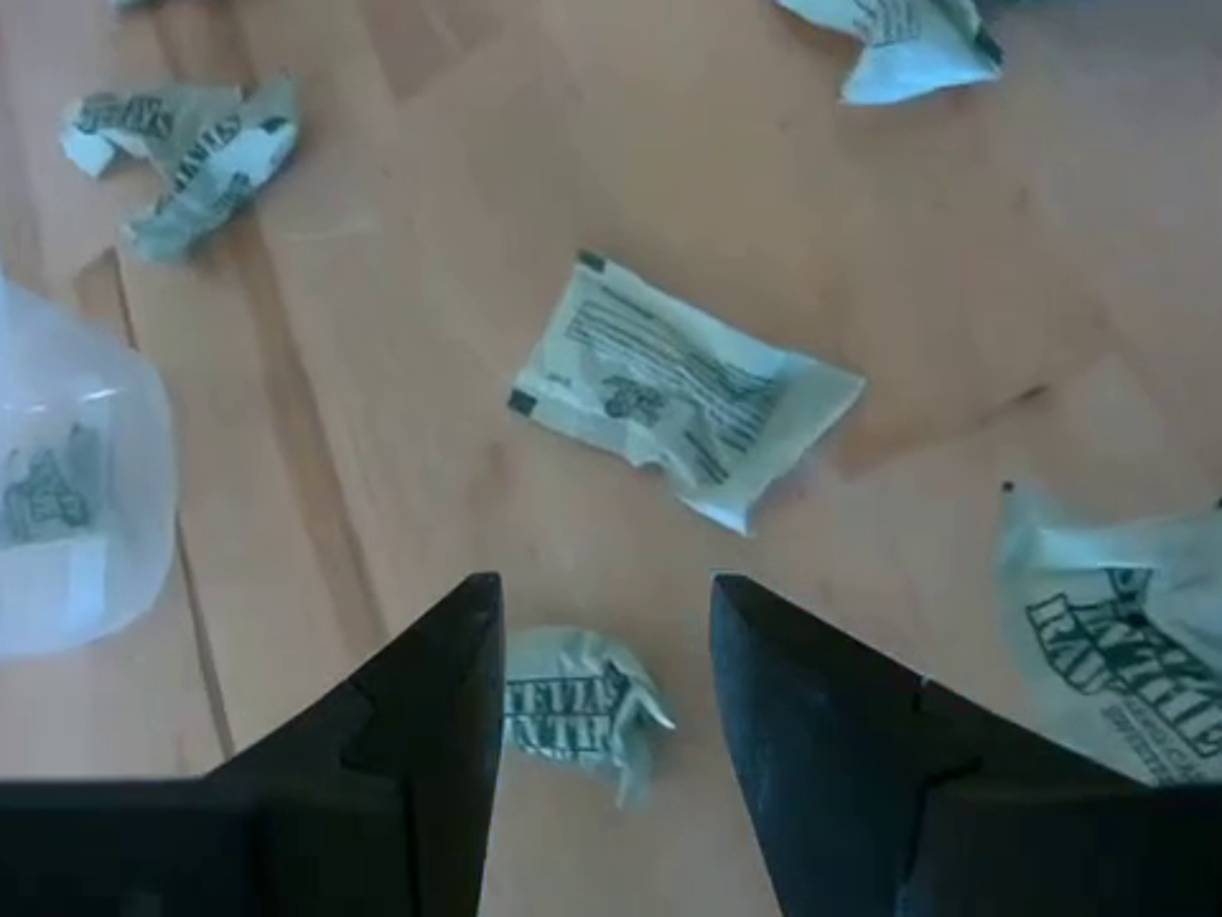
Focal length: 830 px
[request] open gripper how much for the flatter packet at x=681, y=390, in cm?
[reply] Best guess: 2.7 centimeters.
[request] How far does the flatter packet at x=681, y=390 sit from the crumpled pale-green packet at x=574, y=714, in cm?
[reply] They're about 5.7 centimeters apart.
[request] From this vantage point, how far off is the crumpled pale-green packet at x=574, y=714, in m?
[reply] 0.135 meters.
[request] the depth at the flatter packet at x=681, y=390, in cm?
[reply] 14.1 centimeters.
